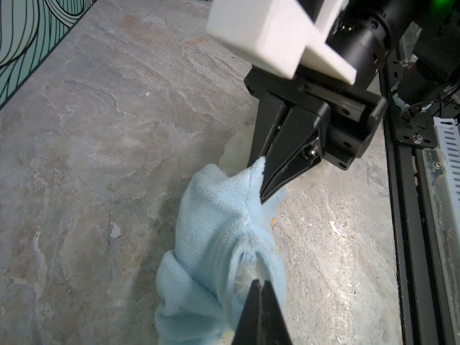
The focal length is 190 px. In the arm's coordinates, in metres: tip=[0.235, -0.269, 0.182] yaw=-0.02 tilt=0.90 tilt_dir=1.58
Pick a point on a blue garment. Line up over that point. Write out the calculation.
Blue garment: at (223, 231)
Spot straight below the gripper: (262, 279)
Error right in the picture ≈ -0.023 m
Error up in the picture ≈ 0.030 m
Picture right, in the arm's axes = (cos(yaw), sin(yaw)) = (cos(-0.02), sin(-0.02)) = (1.000, -0.020)
Picture up, in the arm's axes = (-sin(yaw), cos(yaw)) = (0.020, 1.000)
Move = error right × picture right + error up × picture up = -0.023 × (1.000, -0.020) + 0.030 × (0.020, 1.000) = (-0.022, 0.030) m
Goal = tip + move = (0.235, -0.269) + (-0.022, 0.030) = (0.213, -0.239) m
Length of the move = √((-0.022)² + 0.030²) = 0.037 m
Lined up before moving (within 0.02 m)? 0.037 ≥ 0.02, so no
